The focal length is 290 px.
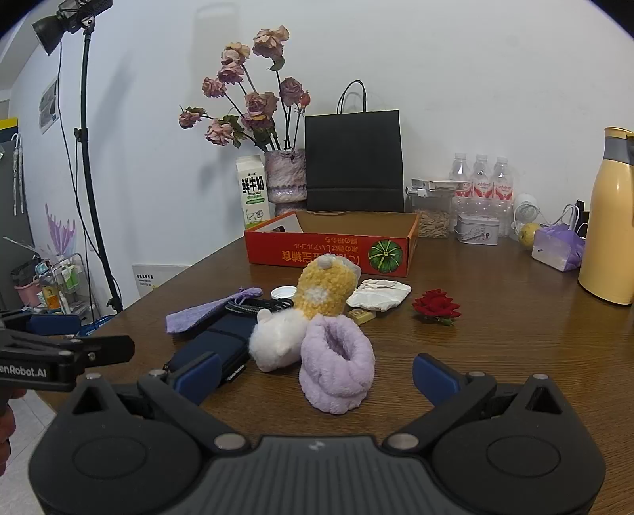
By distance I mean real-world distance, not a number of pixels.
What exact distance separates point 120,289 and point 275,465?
5.497ft

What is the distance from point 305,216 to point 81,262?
60.71 inches

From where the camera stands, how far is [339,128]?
0.658 m

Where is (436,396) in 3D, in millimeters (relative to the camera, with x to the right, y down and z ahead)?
(46, 42, 102)

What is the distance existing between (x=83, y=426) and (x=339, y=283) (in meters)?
0.253

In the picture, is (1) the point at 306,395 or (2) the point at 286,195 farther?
(2) the point at 286,195

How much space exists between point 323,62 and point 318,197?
420 mm

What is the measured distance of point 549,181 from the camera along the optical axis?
1.995ft

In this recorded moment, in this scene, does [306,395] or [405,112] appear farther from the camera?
[405,112]

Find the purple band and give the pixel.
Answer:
(337,365)

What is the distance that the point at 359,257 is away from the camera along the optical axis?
49.8 cm

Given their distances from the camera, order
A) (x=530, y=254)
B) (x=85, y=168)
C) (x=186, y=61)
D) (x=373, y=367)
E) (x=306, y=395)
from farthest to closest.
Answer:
(x=186, y=61) → (x=85, y=168) → (x=530, y=254) → (x=306, y=395) → (x=373, y=367)

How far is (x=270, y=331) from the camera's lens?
0.265 m

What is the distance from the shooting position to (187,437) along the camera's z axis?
54 mm

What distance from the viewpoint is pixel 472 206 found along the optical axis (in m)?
0.680

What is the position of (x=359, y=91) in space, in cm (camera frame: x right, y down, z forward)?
(11.5, -54.2, 68.7)

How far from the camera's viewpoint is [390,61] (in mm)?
621

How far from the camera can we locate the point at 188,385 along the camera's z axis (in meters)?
0.095

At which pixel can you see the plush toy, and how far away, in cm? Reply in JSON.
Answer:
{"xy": [301, 317], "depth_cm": 28.9}
